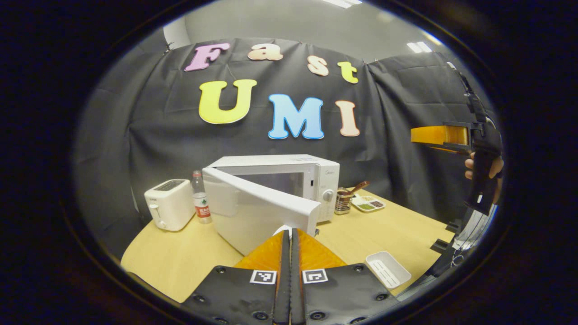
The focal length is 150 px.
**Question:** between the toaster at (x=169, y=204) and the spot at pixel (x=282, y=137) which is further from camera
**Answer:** The spot at pixel (x=282, y=137) is further.

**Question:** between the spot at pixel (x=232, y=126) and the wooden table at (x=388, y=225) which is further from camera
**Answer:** The spot at pixel (x=232, y=126) is further.

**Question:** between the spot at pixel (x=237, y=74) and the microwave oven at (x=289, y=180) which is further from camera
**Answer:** The spot at pixel (x=237, y=74) is further.

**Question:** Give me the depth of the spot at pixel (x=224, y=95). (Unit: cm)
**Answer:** About 67.5 cm.

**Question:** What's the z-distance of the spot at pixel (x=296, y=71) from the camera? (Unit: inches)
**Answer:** It's roughly 31.1 in from the lens.

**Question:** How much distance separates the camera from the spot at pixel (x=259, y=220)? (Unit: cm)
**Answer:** Somewhere near 19.2 cm.

